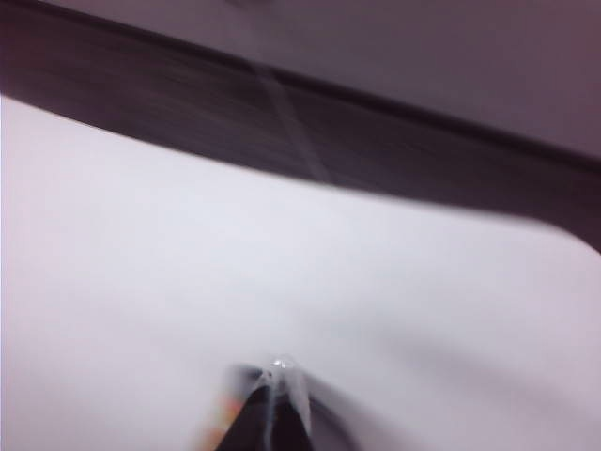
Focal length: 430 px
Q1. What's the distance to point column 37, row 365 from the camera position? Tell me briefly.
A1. About 28.4 cm.

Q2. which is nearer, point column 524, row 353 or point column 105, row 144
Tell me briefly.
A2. Point column 524, row 353 is closer.

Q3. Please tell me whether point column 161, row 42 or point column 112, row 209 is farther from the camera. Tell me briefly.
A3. I think point column 161, row 42.

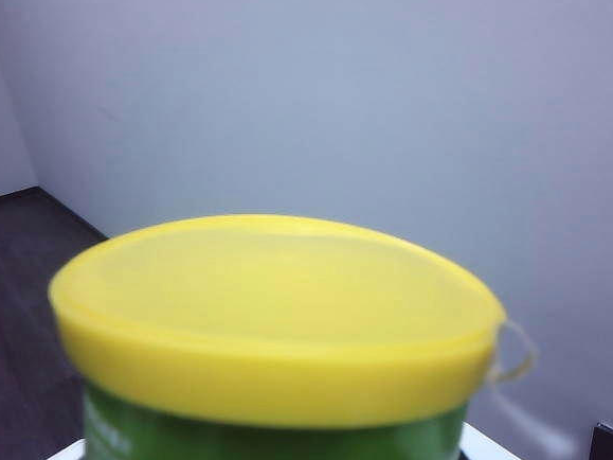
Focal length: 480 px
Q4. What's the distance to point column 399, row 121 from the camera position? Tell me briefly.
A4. About 67.7 cm.

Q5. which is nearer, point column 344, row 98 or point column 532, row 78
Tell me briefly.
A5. Point column 532, row 78 is closer.

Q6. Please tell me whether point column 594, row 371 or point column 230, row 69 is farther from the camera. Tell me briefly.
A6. I think point column 230, row 69.

